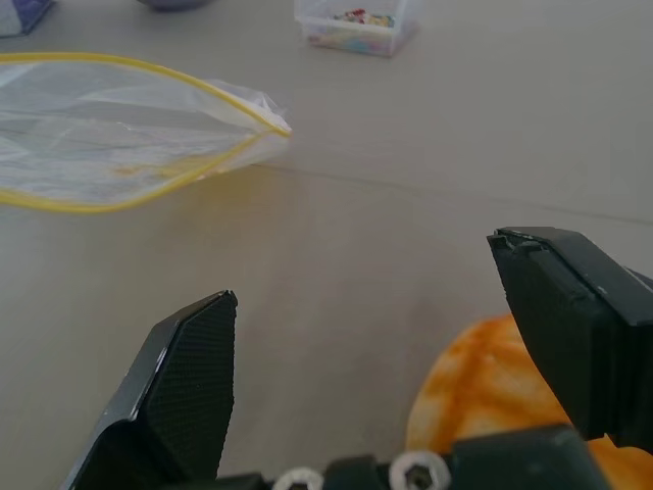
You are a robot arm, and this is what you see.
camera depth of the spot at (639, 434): 62mm
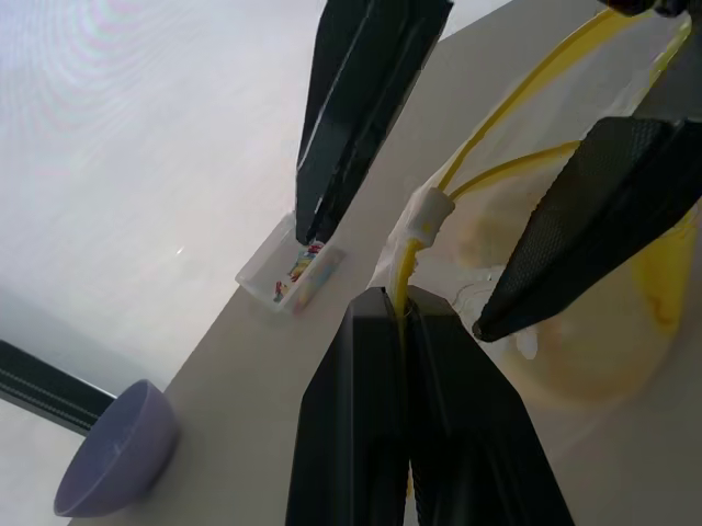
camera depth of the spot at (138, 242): 795mm
